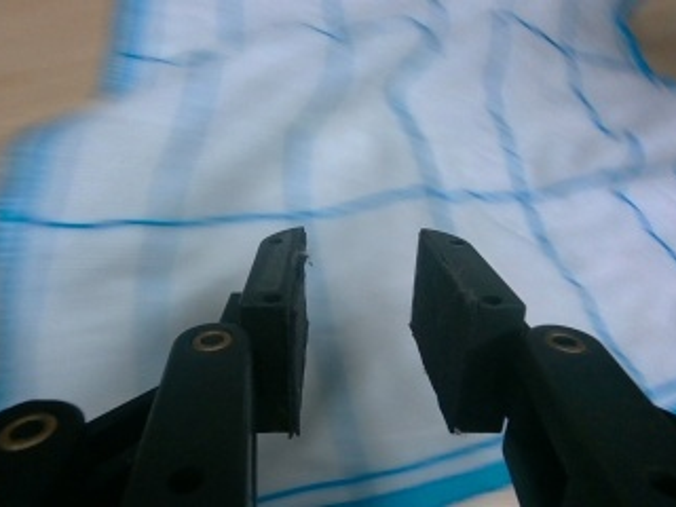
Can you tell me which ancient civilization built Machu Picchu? Machu Picchu was built by the Inca civilization.
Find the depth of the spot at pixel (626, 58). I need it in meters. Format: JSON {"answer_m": 0.244}
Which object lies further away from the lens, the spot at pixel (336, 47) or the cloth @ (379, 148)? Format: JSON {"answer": "spot at pixel (336, 47)"}
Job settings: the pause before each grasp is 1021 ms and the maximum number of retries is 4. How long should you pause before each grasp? 1021 ms
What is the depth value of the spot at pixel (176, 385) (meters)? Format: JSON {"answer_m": 0.061}
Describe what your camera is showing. My black gripper is open above a white cloth with blue stripes, which lies on a light brown surface that looks like wood.
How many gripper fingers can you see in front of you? I can see two gripper fingers.
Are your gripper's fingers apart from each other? Yes, there is an open gap between my two fingers.
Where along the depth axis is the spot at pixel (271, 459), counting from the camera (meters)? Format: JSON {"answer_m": 0.115}
